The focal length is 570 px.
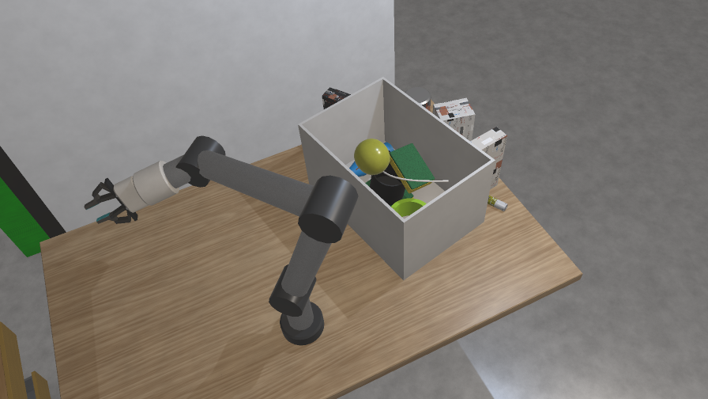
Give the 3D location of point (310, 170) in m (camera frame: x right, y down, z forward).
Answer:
(-0.109, -0.073, 1.443)

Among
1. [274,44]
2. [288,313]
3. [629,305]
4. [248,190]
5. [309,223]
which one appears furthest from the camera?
[629,305]

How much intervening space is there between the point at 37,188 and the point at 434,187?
1.117 metres

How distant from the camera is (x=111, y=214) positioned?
3.860 ft

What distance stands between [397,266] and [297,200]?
47.0 cm

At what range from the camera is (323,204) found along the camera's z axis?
33.24 inches

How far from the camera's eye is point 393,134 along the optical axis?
153.4 cm

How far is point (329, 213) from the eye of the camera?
2.748 ft

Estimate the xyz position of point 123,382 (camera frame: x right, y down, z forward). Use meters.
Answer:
(-0.483, 0.384, 1.201)

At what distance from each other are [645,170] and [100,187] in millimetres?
2185

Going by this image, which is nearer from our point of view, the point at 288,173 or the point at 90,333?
the point at 90,333

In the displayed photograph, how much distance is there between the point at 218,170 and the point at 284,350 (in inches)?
16.56

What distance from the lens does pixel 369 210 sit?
1259mm

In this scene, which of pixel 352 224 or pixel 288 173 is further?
pixel 288 173

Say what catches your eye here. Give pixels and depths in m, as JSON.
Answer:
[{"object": "battery", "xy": [497, 203], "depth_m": 1.413}, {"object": "sponge", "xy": [410, 167], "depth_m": 1.329}]

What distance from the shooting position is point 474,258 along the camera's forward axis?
4.392ft

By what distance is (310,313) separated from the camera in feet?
3.919

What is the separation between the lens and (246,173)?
1.004 metres
